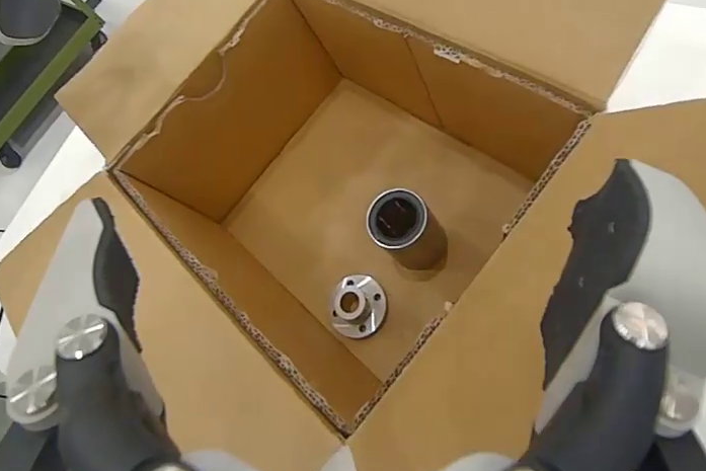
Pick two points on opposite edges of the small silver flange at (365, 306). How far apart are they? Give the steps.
Physical span ≈ 4.9 cm
Edges: (330, 306), (386, 306)
Span in the image = 386 − 330 = 56 px
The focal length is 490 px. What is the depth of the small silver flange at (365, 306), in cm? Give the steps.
Distance from the camera = focal length × physical span ÷ span in the image = 490 × 4.9 ÷ 56 = 42.9 cm
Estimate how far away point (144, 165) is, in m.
0.427
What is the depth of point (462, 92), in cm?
36.6
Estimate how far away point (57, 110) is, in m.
1.823
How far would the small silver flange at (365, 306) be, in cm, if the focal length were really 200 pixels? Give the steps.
Distance from the camera = focal length × physical span ÷ span in the image = 200 × 4.9 ÷ 56 = 17.5 cm
